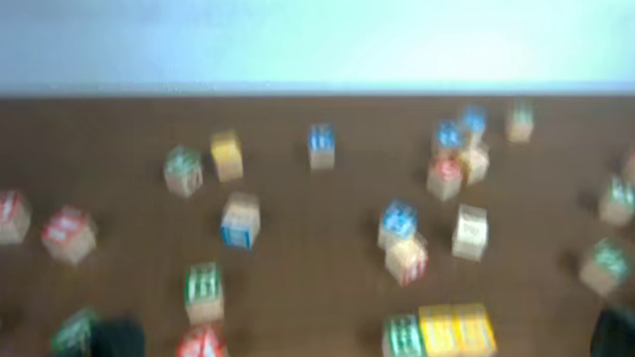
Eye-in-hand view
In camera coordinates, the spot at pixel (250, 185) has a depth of 20.8 inches.
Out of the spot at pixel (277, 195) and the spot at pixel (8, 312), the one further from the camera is the spot at pixel (277, 195).
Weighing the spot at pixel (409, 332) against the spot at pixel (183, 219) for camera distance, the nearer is the spot at pixel (409, 332).
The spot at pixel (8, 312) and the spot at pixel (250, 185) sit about 10.2 inches from each other.
